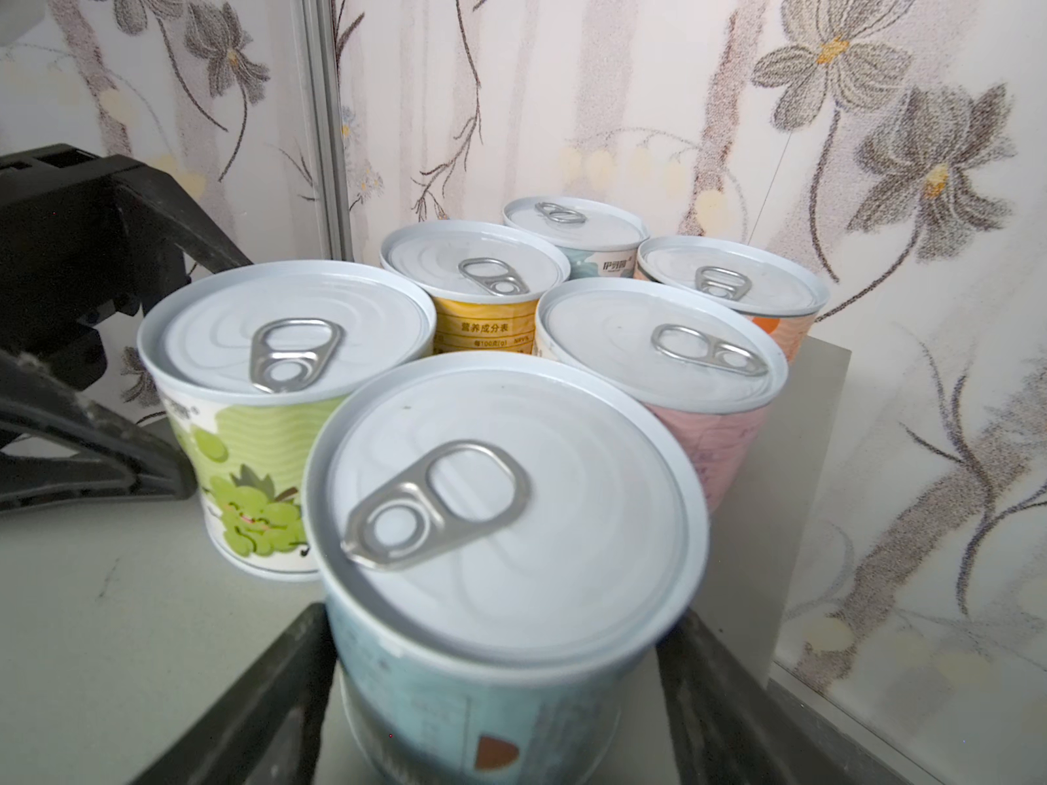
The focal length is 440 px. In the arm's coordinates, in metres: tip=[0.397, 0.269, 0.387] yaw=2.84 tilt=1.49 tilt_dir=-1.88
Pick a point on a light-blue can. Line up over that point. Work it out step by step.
Light-blue can: pixel (505, 497)
Where the gripper would land: (488, 630)
Offset right in the image ≈ 0.000 m
Offset up in the image ≈ 0.005 m
Image right, in the arm's axes = (cos(yaw), sin(yaw)) = (cos(2.84), sin(2.84)) = (-0.955, 0.297)
Image up, in the arm's axes = (-sin(yaw), cos(yaw)) = (-0.297, -0.955)
Move = offset right · image right + offset up · image up = 0.000 · (-0.955, 0.297) + 0.005 · (-0.297, -0.955) = (-0.001, -0.005) m
Goal = tip + move = (0.397, 0.269) + (-0.001, -0.005) = (0.396, 0.264) m
Distance to move = √((-0.001)² + (-0.005)²) = 0.005 m
Already lined up (within 0.02 m)? 0.005 < 0.02, so yes
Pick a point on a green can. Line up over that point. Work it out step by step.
Green can: pixel (269, 339)
Where the gripper would land: (488, 630)
Offset right in the image ≈ -0.062 m
Offset up in the image ≈ 0.054 m
Image right, in the arm's axes = (cos(yaw), sin(yaw)) = (cos(2.84), sin(2.84)) = (-0.955, 0.297)
Image up, in the arm's axes = (-sin(yaw), cos(yaw)) = (-0.297, -0.955)
Move = offset right · image right + offset up · image up = -0.062 · (-0.955, 0.297) + 0.054 · (-0.297, -0.955) = (0.043, -0.070) m
Goal = tip + move = (0.397, 0.269) + (0.043, -0.070) = (0.440, 0.199) m
Distance to move = √(0.043² + (-0.070)²) = 0.082 m
Already lined up (within 0.02 m)? 0.082 ≥ 0.02, so no
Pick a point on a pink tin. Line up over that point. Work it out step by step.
Pink tin: pixel (697, 364)
Where the gripper would land: (488, 630)
Offset right in the image ≈ 0.058 m
Offset up in the image ≈ 0.058 m
Image right, in the arm's axes = (cos(yaw), sin(yaw)) = (cos(2.84), sin(2.84)) = (-0.955, 0.297)
Image up, in the arm's axes = (-sin(yaw), cos(yaw)) = (-0.297, -0.955)
Move = offset right · image right + offset up · image up = 0.058 · (-0.955, 0.297) + 0.058 · (-0.297, -0.955) = (-0.073, -0.038) m
Goal = tip + move = (0.397, 0.269) + (-0.073, -0.038) = (0.324, 0.231) m
Distance to move = √((-0.073)² + (-0.038)²) = 0.082 m
Already lined up (within 0.02 m)? 0.082 ≥ 0.02, so no
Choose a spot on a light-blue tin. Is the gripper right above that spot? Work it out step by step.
Light-blue tin: pixel (597, 233)
Where the gripper would land: (488, 630)
Offset right in the image ≈ 0.050 m
Offset up in the image ≈ 0.164 m
Image right, in the arm's axes = (cos(yaw), sin(yaw)) = (cos(2.84), sin(2.84)) = (-0.955, 0.297)
Image up, in the arm's axes = (-sin(yaw), cos(yaw)) = (-0.297, -0.955)
Move = offset right · image right + offset up · image up = 0.050 · (-0.955, 0.297) + 0.164 · (-0.297, -0.955) = (-0.096, -0.142) m
Goal = tip + move = (0.397, 0.269) + (-0.096, -0.142) = (0.301, 0.127) m
Distance to move = √((-0.096)² + (-0.142)²) = 0.171 m
Lined up (within 0.02 m)? 0.171 ≥ 0.02, so no
